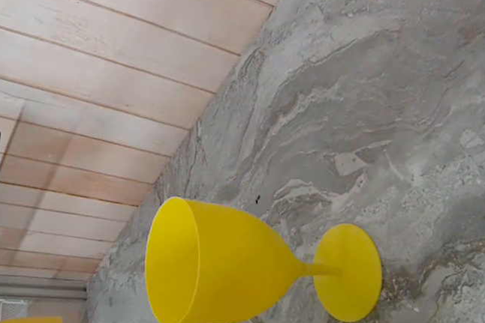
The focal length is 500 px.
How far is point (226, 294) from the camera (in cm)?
33.4
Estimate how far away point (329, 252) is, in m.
0.445
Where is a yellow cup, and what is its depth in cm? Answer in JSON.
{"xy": [224, 265], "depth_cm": 33.1}
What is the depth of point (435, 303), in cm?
35.4
